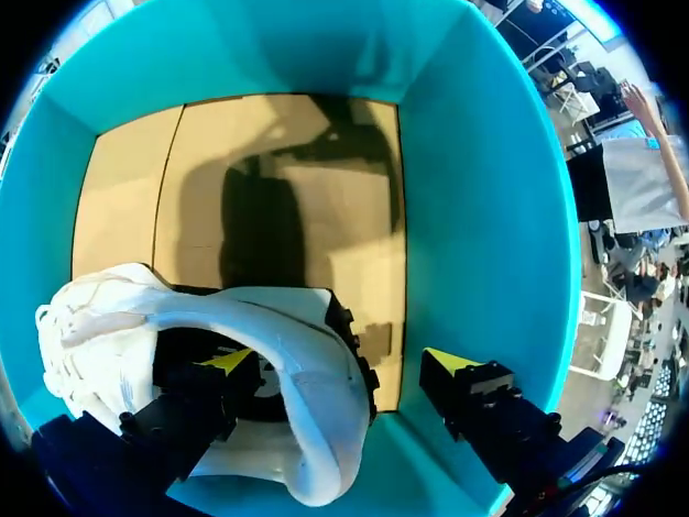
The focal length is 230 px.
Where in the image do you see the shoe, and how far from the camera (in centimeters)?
(306, 358), 7.3 centimeters

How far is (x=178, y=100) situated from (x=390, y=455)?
0.35m

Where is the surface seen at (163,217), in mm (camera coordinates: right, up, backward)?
(-149, 35, -147)

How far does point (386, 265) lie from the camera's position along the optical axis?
0.18m

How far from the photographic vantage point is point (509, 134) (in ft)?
0.24

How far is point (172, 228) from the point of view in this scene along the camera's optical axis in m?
0.15

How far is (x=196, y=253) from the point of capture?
0.15 meters

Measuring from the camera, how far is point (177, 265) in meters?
0.15

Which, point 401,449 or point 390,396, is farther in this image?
point 390,396

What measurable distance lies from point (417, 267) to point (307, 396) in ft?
0.42

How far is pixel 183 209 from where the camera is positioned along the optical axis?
15.1 cm

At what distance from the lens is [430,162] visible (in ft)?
0.47

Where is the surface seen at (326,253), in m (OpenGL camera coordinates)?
(-0.013, 0.004, -0.169)

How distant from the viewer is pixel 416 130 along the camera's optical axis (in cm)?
15.9

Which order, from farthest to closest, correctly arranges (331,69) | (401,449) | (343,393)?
(331,69)
(401,449)
(343,393)

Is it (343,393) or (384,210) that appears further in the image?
(384,210)

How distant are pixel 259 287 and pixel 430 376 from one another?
118 millimetres

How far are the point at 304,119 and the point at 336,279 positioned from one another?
139 millimetres
